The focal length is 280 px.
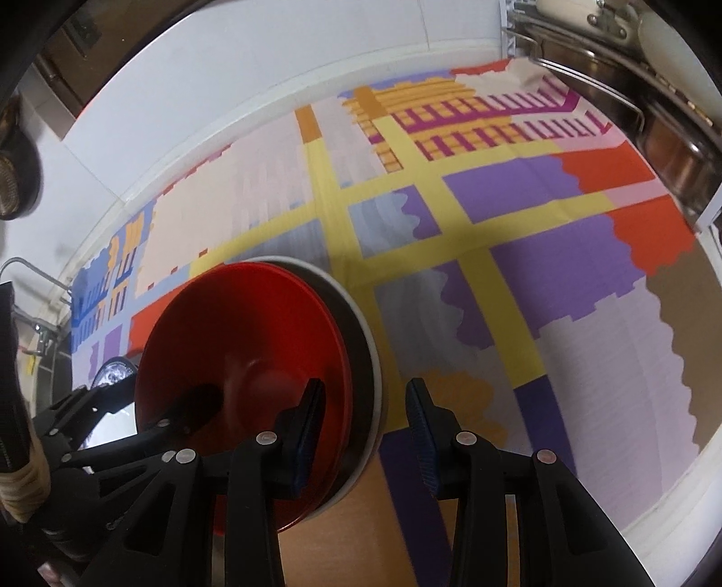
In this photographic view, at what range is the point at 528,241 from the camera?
167 millimetres

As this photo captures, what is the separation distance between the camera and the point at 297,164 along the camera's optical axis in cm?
26.2

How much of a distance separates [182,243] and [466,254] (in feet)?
0.979

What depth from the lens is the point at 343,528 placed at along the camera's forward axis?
12.7 centimetres

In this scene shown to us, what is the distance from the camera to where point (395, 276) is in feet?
0.597

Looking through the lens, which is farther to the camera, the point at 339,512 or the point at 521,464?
the point at 339,512

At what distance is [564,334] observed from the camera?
0.139m

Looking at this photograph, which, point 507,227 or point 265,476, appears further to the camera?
point 507,227

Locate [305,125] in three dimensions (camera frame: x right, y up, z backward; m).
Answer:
(-0.075, 0.234, -0.290)

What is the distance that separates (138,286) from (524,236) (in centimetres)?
41.7

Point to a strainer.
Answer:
[16, 199]

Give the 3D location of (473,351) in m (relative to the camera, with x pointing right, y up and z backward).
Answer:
(0.062, -0.024, -0.151)

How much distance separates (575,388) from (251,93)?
1.542 feet

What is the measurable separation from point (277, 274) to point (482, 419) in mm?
128

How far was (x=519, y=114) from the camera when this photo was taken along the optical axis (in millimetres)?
223

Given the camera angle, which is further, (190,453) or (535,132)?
(535,132)

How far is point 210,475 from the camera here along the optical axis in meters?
0.062

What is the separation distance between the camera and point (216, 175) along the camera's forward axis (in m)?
0.298
